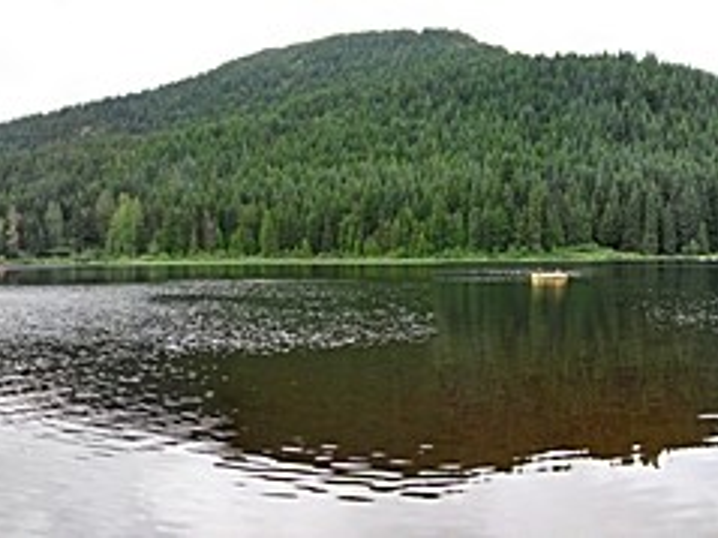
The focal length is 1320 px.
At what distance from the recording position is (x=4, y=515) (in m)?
20.5

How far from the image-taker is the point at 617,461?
80.9 ft

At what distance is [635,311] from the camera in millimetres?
67228

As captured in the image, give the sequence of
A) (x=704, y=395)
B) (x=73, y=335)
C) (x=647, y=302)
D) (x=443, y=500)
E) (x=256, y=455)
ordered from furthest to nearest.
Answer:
(x=647, y=302), (x=73, y=335), (x=704, y=395), (x=256, y=455), (x=443, y=500)

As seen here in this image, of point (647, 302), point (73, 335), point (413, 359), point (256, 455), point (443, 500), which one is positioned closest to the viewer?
point (443, 500)

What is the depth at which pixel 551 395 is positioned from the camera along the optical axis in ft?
112

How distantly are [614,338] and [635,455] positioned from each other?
85.5 feet

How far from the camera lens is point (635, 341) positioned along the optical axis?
162 ft

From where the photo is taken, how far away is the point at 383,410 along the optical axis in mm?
31462

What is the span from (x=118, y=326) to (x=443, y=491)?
40.3m

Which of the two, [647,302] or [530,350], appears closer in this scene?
[530,350]

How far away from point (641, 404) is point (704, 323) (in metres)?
27.3

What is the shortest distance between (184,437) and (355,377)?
11054 mm

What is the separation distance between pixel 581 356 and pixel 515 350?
3292mm

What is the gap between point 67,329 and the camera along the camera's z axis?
59.0 m

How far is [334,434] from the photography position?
28.0 metres

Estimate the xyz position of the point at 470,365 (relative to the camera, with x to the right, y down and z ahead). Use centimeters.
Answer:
(347, 302, 4156)

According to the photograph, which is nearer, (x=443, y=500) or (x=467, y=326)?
(x=443, y=500)

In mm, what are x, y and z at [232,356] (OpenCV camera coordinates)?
(-4307, 2960, 44719)

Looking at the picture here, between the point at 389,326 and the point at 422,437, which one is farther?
the point at 389,326

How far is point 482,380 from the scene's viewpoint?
123ft

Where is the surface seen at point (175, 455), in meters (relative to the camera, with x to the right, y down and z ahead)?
(-3.58, 3.63, 25.59)

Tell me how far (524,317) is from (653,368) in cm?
2388
